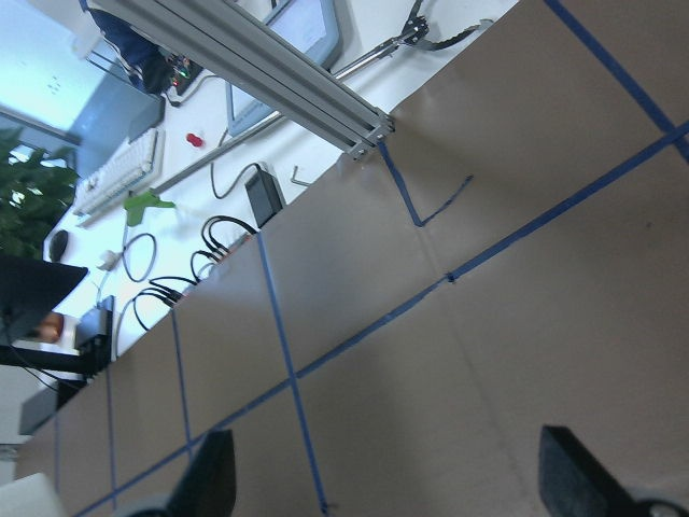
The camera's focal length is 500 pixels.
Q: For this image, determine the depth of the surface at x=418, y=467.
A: 50.2 cm
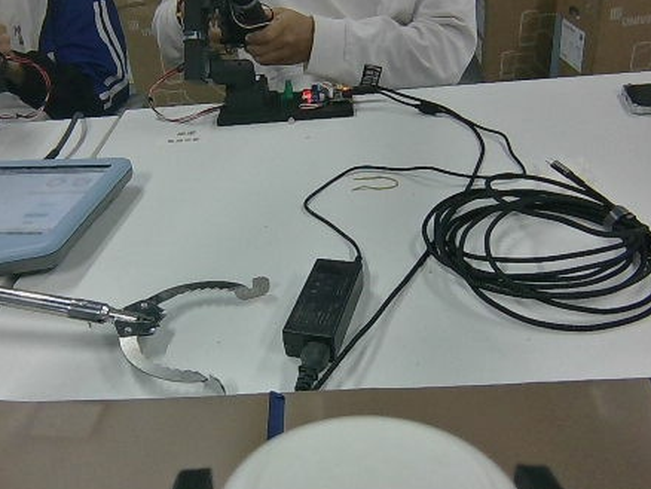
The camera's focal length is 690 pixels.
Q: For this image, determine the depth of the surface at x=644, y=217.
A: 71.7 cm
